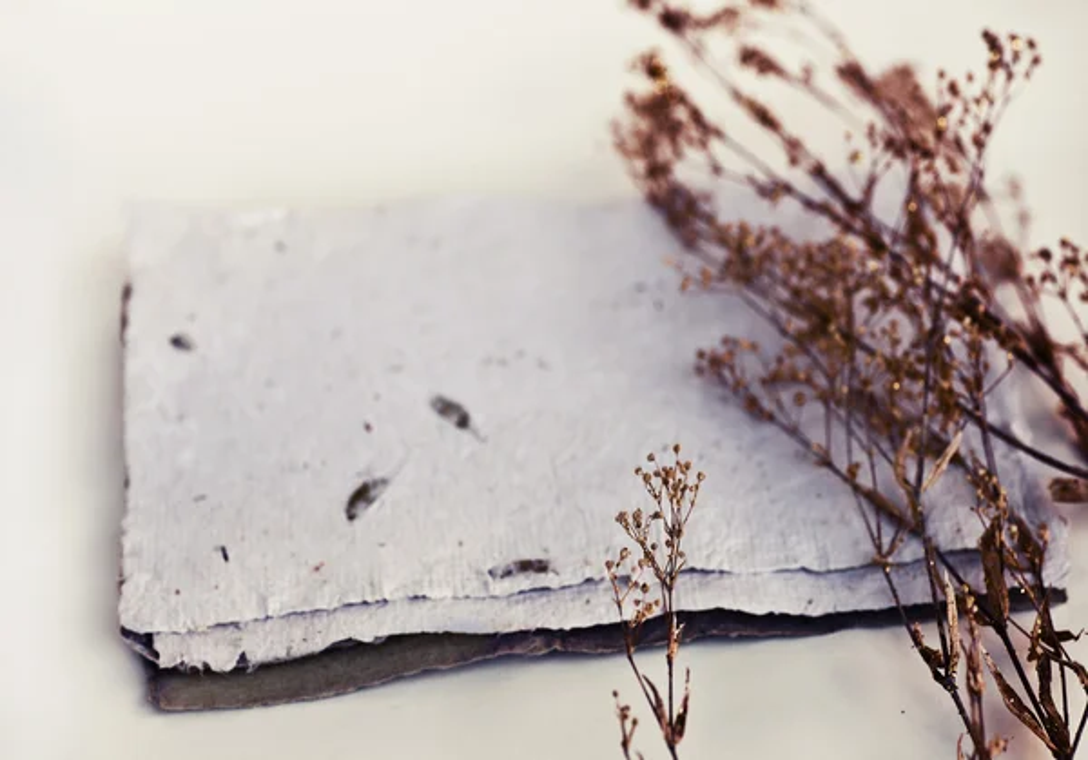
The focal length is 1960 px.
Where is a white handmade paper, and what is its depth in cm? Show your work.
Pixel: (477, 497)
Edge pixels: (129, 403), (1036, 490)
Span in pixels = sqrt((1036 - 129)**2 + (490 - 403)**2) = 911 px
Real span ~ 14.5 cm
Distance from the camera = focal length * real span / span in pixels = 1960 * 14.5 / 911 = 31.2 cm
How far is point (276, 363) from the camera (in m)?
0.320
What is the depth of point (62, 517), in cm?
31.1
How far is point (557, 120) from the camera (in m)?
0.379
